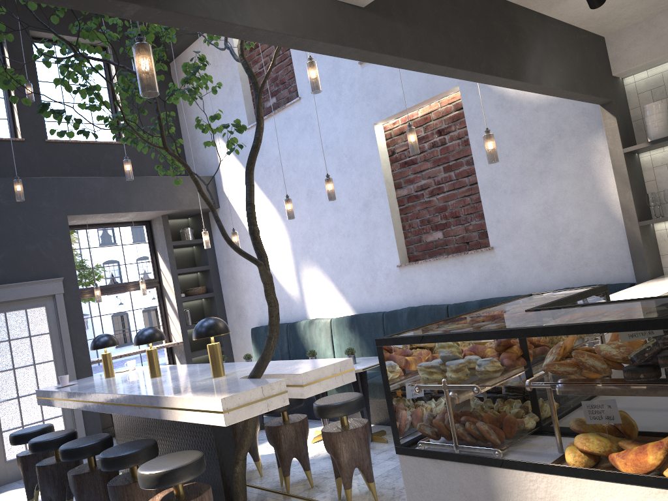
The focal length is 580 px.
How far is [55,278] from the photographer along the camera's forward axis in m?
7.13

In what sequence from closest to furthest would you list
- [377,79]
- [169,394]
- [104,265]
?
[169,394]
[377,79]
[104,265]

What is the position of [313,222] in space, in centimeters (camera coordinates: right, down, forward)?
(-26, -42, 732)

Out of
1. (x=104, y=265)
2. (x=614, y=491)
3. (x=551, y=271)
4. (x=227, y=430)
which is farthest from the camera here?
(x=104, y=265)

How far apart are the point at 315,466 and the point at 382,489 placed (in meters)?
1.00

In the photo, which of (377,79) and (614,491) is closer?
(614,491)

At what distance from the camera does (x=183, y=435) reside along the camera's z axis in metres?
4.34

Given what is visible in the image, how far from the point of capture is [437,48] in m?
2.85

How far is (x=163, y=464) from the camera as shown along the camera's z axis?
3175 millimetres

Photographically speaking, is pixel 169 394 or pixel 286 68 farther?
pixel 286 68

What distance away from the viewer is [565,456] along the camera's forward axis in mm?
1729

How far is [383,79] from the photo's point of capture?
625cm

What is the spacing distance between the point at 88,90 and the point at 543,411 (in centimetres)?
327

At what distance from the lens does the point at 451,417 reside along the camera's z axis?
203cm

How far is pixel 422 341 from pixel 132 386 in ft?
9.95

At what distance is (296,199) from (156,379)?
355 cm

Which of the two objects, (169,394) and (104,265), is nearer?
(169,394)

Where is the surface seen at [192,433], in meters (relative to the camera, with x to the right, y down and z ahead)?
(-1.04, 1.30, 4.24)

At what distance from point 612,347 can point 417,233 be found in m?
4.74

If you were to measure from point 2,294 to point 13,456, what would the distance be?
6.02 feet

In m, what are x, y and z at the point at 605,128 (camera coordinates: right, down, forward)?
(2.03, -0.96, 4.33)

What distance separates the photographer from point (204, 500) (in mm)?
3175

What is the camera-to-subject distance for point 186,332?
337 inches
